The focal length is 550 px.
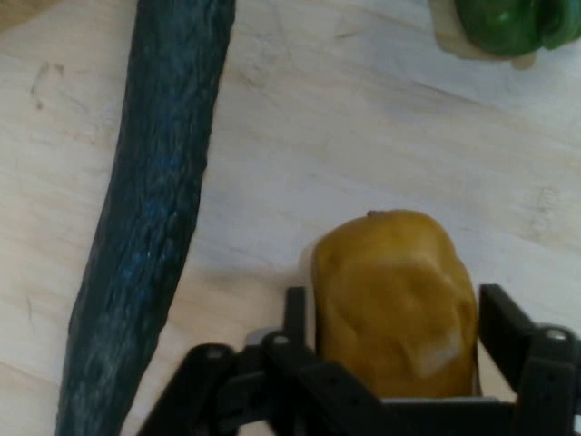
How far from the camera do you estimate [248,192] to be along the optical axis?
23.3 centimetres

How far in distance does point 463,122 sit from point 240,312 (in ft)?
0.401

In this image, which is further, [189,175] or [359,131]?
[359,131]

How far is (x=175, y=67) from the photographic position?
207 mm

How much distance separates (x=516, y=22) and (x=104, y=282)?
17.8cm

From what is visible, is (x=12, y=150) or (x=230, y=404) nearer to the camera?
(x=230, y=404)

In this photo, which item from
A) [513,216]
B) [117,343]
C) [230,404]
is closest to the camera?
[230,404]

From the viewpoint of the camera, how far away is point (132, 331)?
20.1cm

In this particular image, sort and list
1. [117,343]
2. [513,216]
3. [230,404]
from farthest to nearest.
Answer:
1. [513,216]
2. [117,343]
3. [230,404]

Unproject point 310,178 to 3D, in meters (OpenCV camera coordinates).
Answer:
(0.008, -0.017, 0.232)

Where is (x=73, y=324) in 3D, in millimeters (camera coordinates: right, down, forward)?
(-82, 40, 207)

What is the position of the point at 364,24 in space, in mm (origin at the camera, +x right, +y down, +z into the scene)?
(32, -83, 238)

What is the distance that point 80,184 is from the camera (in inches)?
9.40

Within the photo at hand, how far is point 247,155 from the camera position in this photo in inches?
9.24

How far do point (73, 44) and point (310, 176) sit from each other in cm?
12.2

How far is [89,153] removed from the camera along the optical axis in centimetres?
24.0

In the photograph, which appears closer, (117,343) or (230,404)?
(230,404)

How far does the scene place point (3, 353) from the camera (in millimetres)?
231

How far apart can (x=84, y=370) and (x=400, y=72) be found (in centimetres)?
17.1

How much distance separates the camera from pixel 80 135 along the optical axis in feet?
0.792

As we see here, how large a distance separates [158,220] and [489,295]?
0.118m

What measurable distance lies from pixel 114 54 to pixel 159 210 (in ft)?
0.280

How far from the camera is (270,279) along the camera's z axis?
22.8 cm
